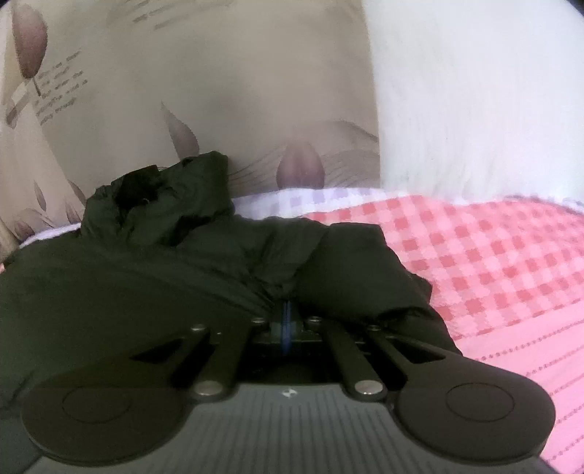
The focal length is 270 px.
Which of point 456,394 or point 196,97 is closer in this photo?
point 456,394

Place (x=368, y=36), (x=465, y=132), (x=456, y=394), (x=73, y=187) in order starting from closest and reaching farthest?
(x=456, y=394) < (x=368, y=36) < (x=465, y=132) < (x=73, y=187)

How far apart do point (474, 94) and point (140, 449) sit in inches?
14.17

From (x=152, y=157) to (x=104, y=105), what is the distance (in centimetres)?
11.0

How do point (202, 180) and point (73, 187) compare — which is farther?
point (73, 187)

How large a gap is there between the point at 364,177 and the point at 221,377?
28.5 cm

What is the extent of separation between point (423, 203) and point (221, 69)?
0.257 m

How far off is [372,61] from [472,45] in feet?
0.405

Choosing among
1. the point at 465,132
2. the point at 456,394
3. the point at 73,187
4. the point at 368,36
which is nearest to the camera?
the point at 456,394

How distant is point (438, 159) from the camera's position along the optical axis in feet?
0.899

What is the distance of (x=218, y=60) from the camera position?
21.7 cm

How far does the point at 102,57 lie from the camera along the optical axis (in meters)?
0.220

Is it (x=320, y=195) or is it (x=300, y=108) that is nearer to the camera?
(x=300, y=108)

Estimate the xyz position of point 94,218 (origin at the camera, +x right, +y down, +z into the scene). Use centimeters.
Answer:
(-25.5, -3.7, 28.2)

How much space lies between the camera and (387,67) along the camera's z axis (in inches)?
8.88

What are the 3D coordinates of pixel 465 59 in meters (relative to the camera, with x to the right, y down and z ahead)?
(0.186, -0.203, 0.197)

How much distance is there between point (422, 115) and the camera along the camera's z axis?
0.250 meters

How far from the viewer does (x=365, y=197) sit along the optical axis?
0.297 m

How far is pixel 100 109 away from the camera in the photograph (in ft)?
0.889

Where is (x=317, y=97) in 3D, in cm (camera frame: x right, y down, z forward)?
(2.4, -15.2, 24.5)

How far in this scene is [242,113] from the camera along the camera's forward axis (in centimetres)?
26.0

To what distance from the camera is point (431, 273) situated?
0.646 ft

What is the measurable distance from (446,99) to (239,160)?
24.6 centimetres
